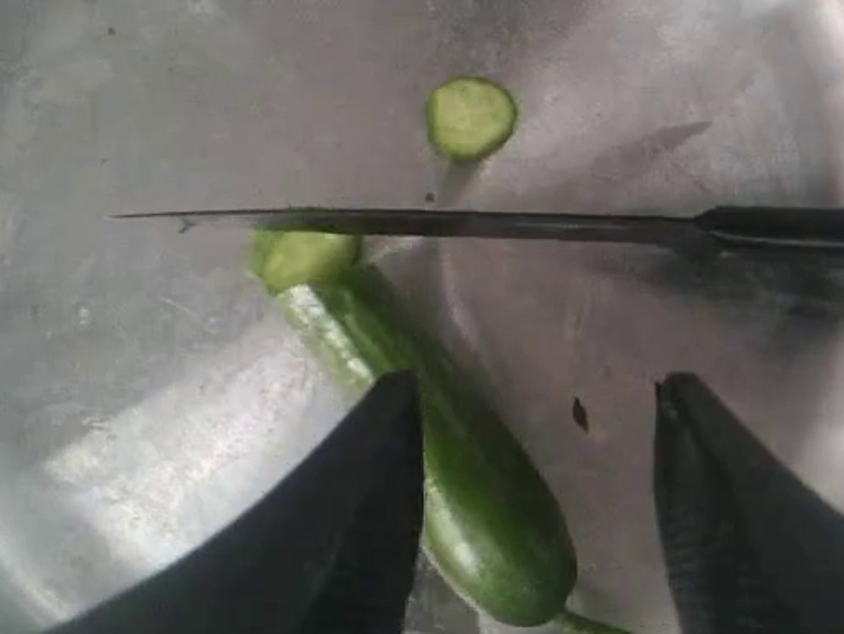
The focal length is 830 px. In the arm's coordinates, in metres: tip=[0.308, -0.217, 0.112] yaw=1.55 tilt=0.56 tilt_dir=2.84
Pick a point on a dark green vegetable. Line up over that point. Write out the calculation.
Dark green vegetable: pixel (474, 478)
Going straight down, the gripper lands at: (483, 408)
Error right in the picture ~ -0.003 m
Error up in the picture ~ -0.013 m
Picture right, in the arm's axes = (cos(yaw), sin(yaw)) = (cos(1.55), sin(1.55)) = (0.021, 1.000)
Picture up, in the arm's axes = (-sin(yaw), cos(yaw)) = (-1.000, 0.021)
Move = error right * picture right + error up * picture up = -0.003 * (0.021, 1.000) + (-0.013) * (-1.000, 0.021) = (0.013, -0.003) m
Goal = tip + move = (0.308, -0.217) + (0.013, -0.003) = (0.321, -0.220) m
Length of the move = sqrt(0.013**2 + (-0.003)**2) = 0.013 m
Lined up to begin with (within 0.02 m)? 0.013 < 0.02, so yes
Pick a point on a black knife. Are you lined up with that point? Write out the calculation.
Black knife: pixel (451, 224)
Going straight down, the gripper lands at: (483, 408)
Error right in the picture ~ -0.007 m
Error up in the picture ~ 0.045 m
Picture right, in the arm's axes = (cos(yaw), sin(yaw)) = (cos(1.55), sin(1.55)) = (0.021, 1.000)
Picture up, in the arm's axes = (-sin(yaw), cos(yaw)) = (-1.000, 0.021)
Move = error right * picture right + error up * picture up = -0.007 * (0.021, 1.000) + 0.045 * (-1.000, 0.021) = (-0.045, -0.006) m
Goal = tip + move = (0.308, -0.217) + (-0.045, -0.006) = (0.263, -0.223) m
Length of the move = sqrt((-0.045)**2 + (-0.006)**2) = 0.045 m
Lined up (within 0.02 m)? 0.045 >= 0.02, so no
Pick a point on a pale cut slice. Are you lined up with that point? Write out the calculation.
Pale cut slice: pixel (471, 115)
Going straight down, the gripper lands at: (483, 408)
Error right in the picture ~ -0.003 m
Error up in the picture ~ 0.072 m
Picture right, in the arm's axes = (cos(yaw), sin(yaw)) = (cos(1.55), sin(1.55)) = (0.021, 1.000)
Picture up, in the arm's axes = (-sin(yaw), cos(yaw)) = (-1.000, 0.021)
Move = error right * picture right + error up * picture up = -0.003 * (0.021, 1.000) + 0.072 * (-1.000, 0.021) = (-0.072, -0.001) m
Goal = tip + move = (0.308, -0.217) + (-0.072, -0.001) = (0.236, -0.218) m
Length of the move = sqrt((-0.072)**2 + (-0.001)**2) = 0.072 m
Lined up (within 0.02 m)? 0.072 >= 0.02, so no
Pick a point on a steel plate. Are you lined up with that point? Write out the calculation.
Steel plate: pixel (785, 32)
Going straight down, the gripper lands at: (483, 408)
Error right in the picture ~ 0.084 m
Error up in the picture ~ 0.101 m
Picture right, in the arm's axes = (cos(yaw), sin(yaw)) = (cos(1.55), sin(1.55)) = (0.021, 1.000)
Picture up, in the arm's axes = (-sin(yaw), cos(yaw)) = (-1.000, 0.021)
Move = error right * picture right + error up * picture up = 0.084 * (0.021, 1.000) + 0.101 * (-1.000, 0.021) = (-0.099, 0.086) m
Goal = tip + move = (0.308, -0.217) + (-0.099, 0.086) = (0.209, -0.131) m
Length of the move = sqrt((-0.099)**2 + 0.086**2) = 0.131 m
Lined up (within 0.02 m)? 0.131 >= 0.02, so no
